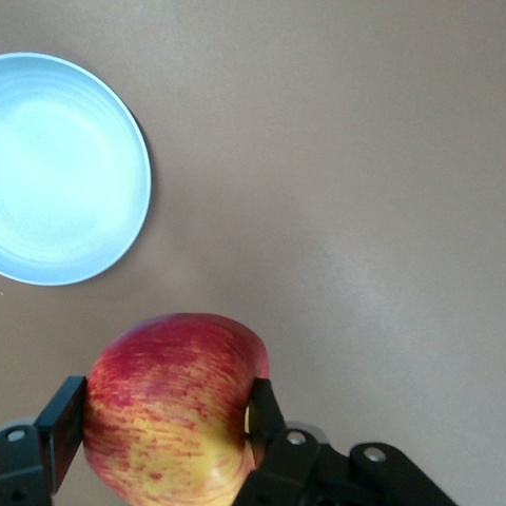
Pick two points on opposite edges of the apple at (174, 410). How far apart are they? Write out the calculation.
Physical span ≈ 5.3 cm
Endpoints: (84, 410), (245, 410)
Apparent span = 245 − 84 = 161 px
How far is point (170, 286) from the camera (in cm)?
41.2
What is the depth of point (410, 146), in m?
0.37
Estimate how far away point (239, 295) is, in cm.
41.4
